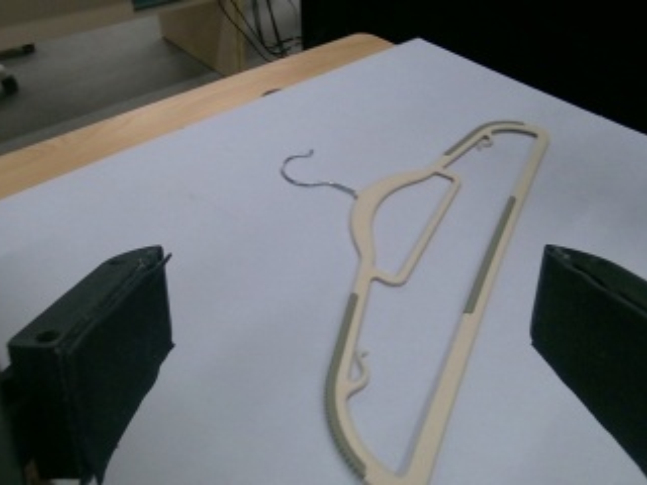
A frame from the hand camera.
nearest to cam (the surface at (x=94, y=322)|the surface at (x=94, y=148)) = the surface at (x=94, y=322)
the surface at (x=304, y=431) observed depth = 24.6 cm
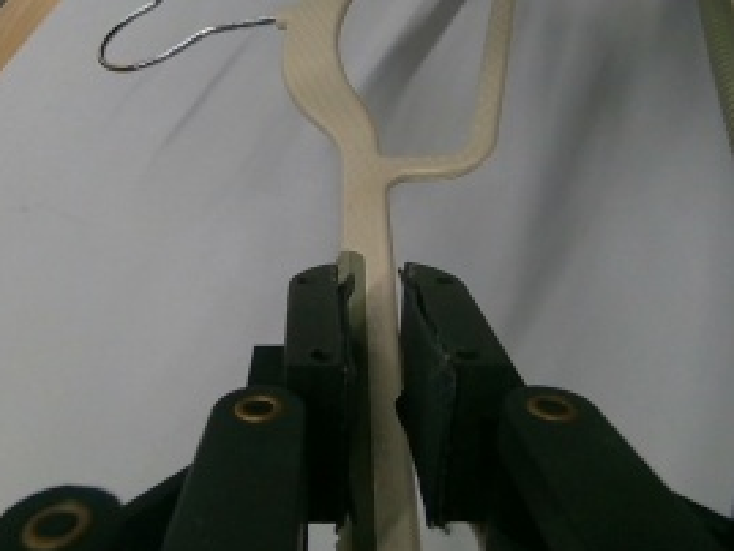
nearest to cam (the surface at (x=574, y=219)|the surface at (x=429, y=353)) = the surface at (x=429, y=353)
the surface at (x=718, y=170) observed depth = 18.9 cm
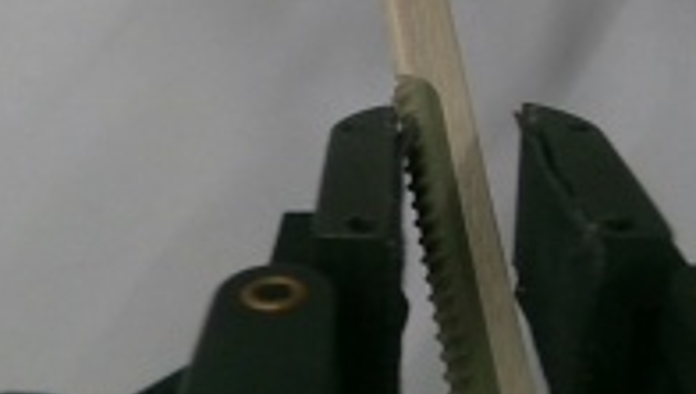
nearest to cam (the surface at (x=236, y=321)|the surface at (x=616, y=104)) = the surface at (x=236, y=321)
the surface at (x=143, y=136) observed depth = 17.6 cm
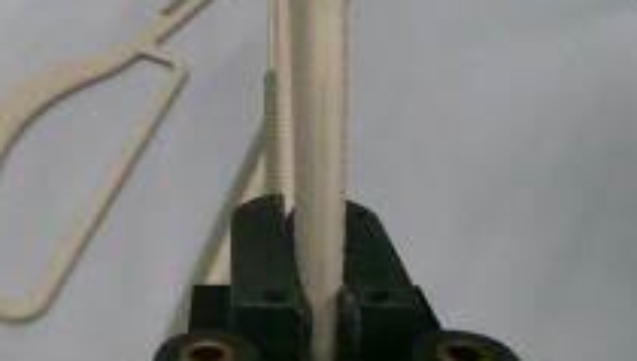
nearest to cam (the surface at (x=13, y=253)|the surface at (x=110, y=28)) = the surface at (x=13, y=253)
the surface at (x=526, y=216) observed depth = 30.7 cm
